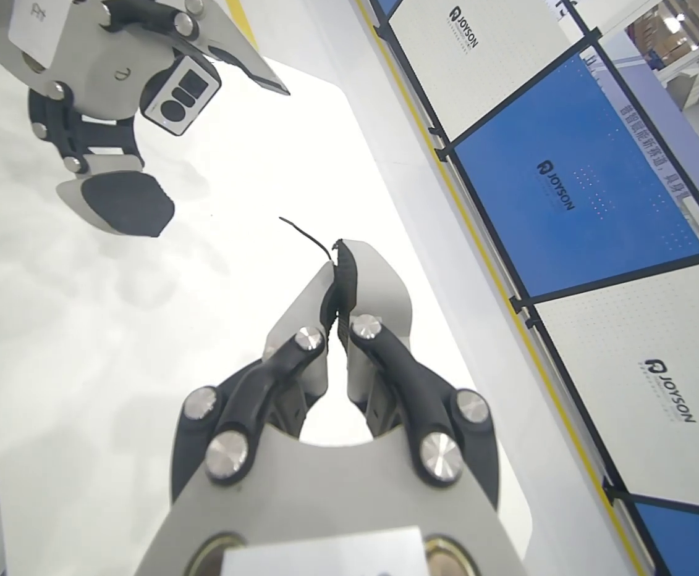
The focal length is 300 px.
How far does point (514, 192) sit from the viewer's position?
1950mm

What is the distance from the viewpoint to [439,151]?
83.74 inches

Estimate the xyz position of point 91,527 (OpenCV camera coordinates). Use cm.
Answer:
(-19.1, 17.7, 21.3)

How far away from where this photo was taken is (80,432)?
22.2 centimetres

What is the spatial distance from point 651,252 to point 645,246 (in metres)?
0.041

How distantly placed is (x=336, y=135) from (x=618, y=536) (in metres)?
2.926

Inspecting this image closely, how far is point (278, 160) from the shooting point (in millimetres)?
428

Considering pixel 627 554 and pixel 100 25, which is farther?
pixel 627 554

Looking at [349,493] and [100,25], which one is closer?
[349,493]

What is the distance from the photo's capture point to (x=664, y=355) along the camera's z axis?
164.4 cm

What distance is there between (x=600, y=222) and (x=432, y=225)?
98.9 centimetres

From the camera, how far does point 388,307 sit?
0.099 m

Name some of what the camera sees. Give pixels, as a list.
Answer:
- black zip tie (306, 236)

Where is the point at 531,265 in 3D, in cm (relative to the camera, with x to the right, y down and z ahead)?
(132.2, -17.0, 201.7)

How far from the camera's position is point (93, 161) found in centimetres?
14.0

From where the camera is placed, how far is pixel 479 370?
162.9 cm

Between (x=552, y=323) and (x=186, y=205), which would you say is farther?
(x=552, y=323)

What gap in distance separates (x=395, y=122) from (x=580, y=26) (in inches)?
43.79
